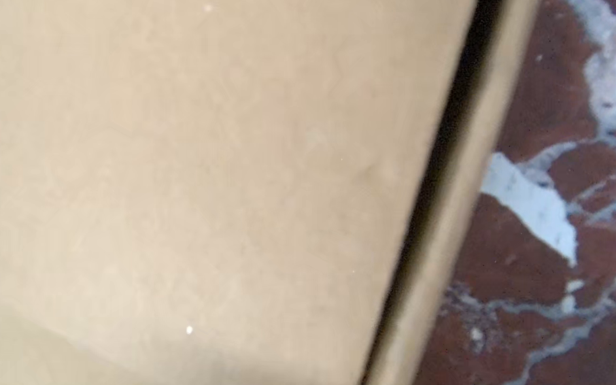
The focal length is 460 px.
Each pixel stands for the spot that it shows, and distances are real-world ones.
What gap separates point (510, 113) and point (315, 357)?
73 mm

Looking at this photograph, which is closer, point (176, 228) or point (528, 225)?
point (176, 228)

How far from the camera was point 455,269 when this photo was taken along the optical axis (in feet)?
0.385

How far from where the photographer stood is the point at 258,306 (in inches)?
3.08

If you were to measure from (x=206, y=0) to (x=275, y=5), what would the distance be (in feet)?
0.041

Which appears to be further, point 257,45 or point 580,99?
point 580,99

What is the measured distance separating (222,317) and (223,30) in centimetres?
4.7

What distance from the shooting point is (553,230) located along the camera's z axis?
114 millimetres

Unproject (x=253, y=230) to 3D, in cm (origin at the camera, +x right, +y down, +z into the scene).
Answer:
(-1.0, 0.6, 7.8)

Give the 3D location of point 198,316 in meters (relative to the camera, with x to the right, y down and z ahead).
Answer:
(-0.020, 0.021, 0.081)

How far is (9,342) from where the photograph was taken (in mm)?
90

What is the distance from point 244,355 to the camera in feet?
0.260

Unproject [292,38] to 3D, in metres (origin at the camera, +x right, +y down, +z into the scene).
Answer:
(-0.003, -0.023, 0.076)

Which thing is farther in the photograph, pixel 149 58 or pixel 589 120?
pixel 589 120

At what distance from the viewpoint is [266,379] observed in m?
0.079

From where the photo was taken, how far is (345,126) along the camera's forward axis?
0.246ft

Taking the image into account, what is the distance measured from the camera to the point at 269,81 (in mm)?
77

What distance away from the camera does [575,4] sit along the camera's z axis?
0.379 ft
